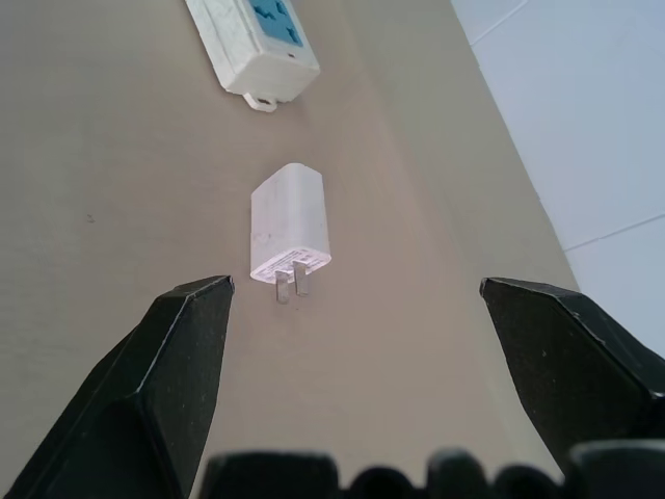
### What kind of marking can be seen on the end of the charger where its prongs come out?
There is small printed text on that end of the charger.

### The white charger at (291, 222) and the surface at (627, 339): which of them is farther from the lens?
The white charger at (291, 222)

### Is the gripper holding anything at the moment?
No, its jaws are open and not holding anything.

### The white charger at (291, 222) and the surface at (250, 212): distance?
About 36 mm

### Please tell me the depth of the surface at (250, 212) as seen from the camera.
About 211 mm

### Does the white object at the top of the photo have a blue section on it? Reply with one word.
Yes

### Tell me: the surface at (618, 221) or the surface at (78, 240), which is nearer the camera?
The surface at (78, 240)

